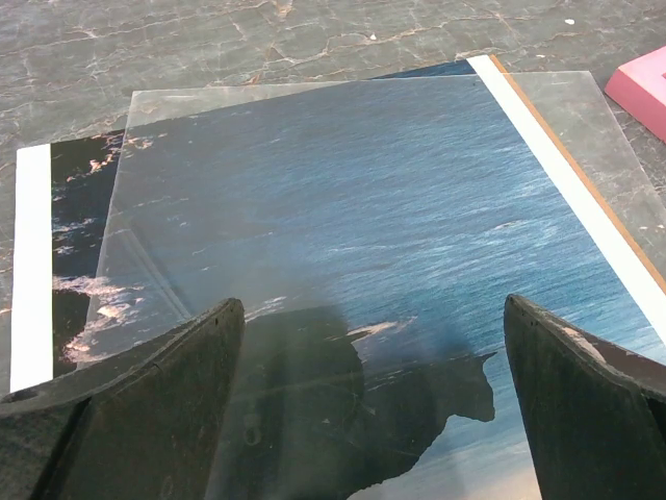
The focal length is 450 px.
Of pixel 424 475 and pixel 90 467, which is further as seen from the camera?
pixel 424 475

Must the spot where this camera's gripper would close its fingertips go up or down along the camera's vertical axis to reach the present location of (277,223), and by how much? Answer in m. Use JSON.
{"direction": "up", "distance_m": 0.033}

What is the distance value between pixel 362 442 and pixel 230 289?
9.4cm

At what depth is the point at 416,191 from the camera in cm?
24.9

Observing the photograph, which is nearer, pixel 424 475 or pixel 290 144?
pixel 424 475

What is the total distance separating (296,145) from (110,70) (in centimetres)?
14.5

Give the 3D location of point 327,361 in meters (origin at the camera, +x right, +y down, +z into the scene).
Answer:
(-0.002, 0.050, 0.201)

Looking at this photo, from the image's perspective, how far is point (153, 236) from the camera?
240 mm

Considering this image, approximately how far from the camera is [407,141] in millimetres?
269

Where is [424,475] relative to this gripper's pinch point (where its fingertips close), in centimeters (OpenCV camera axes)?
(2.3, 7.1, 2.7)

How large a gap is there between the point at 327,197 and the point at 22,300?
153 millimetres

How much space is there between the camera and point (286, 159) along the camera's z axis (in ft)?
0.867

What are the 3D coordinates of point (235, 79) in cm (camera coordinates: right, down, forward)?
(-6.4, -11.3, 30.6)

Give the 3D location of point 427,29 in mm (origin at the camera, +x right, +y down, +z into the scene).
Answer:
(71, -165, 331)

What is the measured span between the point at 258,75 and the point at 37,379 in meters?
0.215

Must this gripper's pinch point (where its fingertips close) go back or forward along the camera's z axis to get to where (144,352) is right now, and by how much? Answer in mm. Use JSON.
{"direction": "back", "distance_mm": 46}

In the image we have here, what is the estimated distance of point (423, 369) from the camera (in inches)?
7.76

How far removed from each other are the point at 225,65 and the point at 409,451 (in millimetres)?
268

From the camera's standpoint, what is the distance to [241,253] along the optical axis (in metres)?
0.232

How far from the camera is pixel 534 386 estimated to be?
0.117 metres

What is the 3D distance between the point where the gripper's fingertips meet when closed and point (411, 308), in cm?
6.9

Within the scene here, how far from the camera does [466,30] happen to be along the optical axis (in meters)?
0.329

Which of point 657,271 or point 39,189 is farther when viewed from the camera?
point 39,189

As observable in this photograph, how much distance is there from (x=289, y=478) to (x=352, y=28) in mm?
298

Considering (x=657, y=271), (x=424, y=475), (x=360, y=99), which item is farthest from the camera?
(x=360, y=99)

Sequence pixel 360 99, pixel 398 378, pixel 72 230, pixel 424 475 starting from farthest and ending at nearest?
pixel 360 99 > pixel 72 230 > pixel 398 378 > pixel 424 475

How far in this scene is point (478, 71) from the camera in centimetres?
30.1
